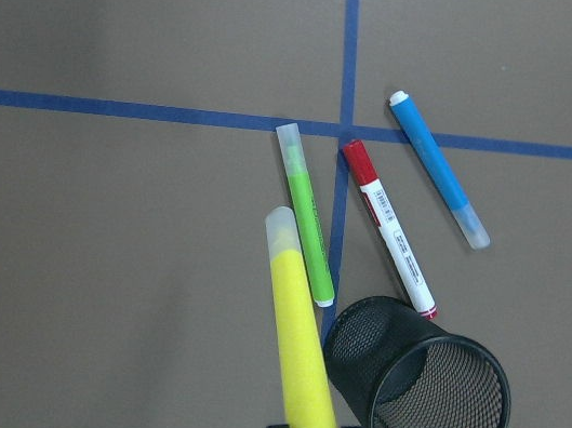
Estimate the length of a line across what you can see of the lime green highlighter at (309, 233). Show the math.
Real size ≈ 13.2 cm
Endpoints: (286, 124), (326, 306)
Size in pixels = √((326 − 286)² + (306 − 124)²) = 186 px
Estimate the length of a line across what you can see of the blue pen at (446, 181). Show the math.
Real size ≈ 13.7 cm
Endpoints: (395, 93), (484, 247)
Size in pixels = √((484 − 395)² + (247 − 93)²) = 178 px
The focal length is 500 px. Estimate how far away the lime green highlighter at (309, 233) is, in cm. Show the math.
Distance = focal length × real size ÷ size in pixels = 500 × 13.2 ÷ 186 = 35.5 cm
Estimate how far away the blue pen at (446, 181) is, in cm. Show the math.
Distance = focal length × real size ÷ size in pixels = 500 × 13.7 ÷ 178 = 38.5 cm
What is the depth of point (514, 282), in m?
0.402
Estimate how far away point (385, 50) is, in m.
0.372
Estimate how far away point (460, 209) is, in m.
0.378
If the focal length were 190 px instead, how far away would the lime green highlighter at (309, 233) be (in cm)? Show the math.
Distance = focal length × real size ÷ size in pixels = 190 × 13.2 ÷ 186 = 13.5 cm
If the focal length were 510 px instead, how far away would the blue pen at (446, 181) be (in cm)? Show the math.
Distance = focal length × real size ÷ size in pixels = 510 × 13.7 ÷ 178 = 39.3 cm
